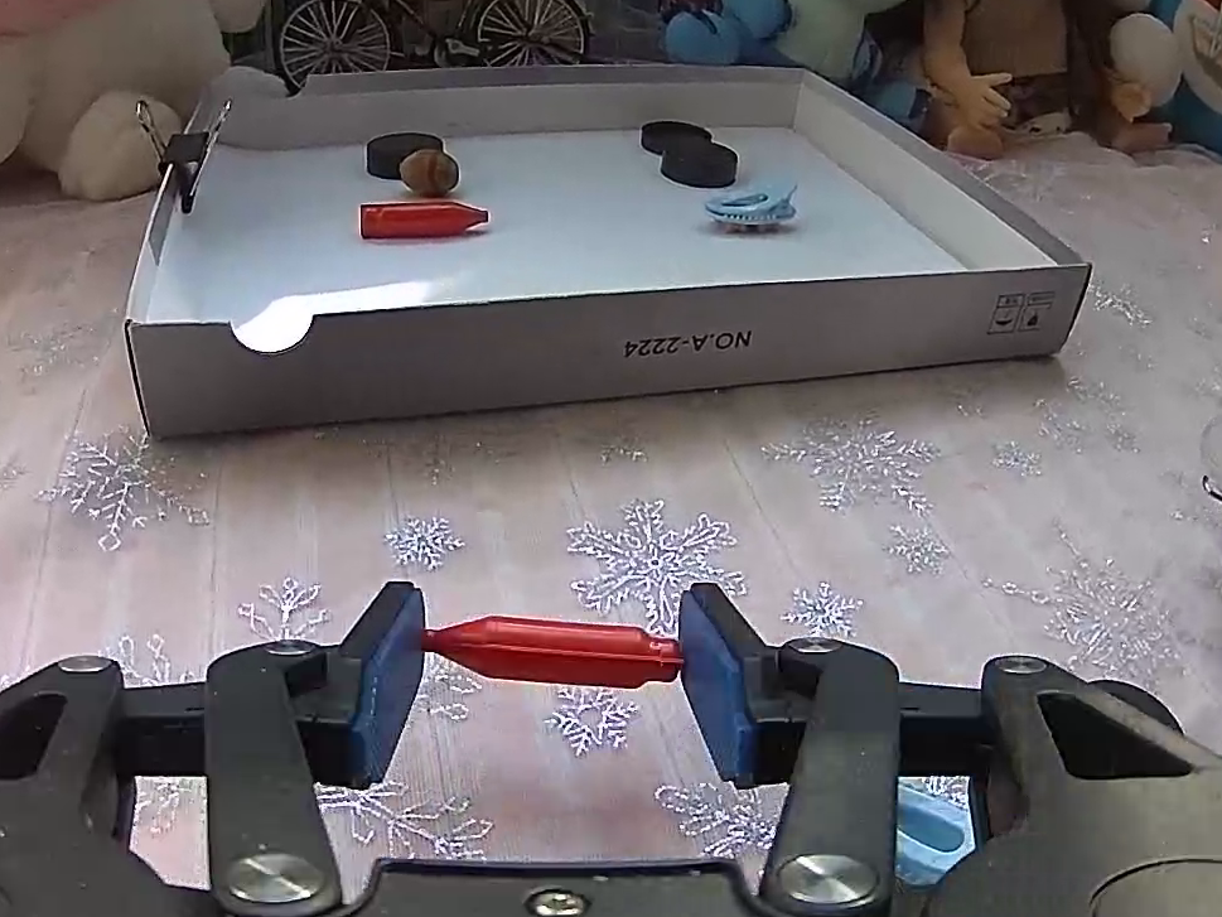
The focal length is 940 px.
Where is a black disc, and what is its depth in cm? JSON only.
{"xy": [691, 160], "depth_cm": 39.7}
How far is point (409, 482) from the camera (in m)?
0.232
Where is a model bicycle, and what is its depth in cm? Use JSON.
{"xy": [516, 18], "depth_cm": 50.9}
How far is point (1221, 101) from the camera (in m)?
0.516
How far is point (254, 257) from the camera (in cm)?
32.1
